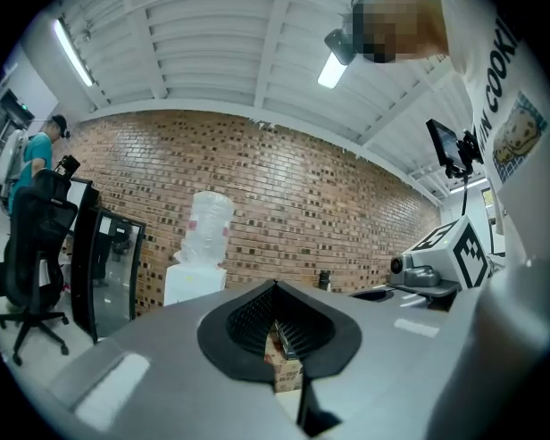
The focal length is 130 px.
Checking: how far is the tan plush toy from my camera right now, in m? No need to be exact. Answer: Not visible
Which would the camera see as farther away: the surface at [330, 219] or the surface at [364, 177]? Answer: surface at [364, 177]
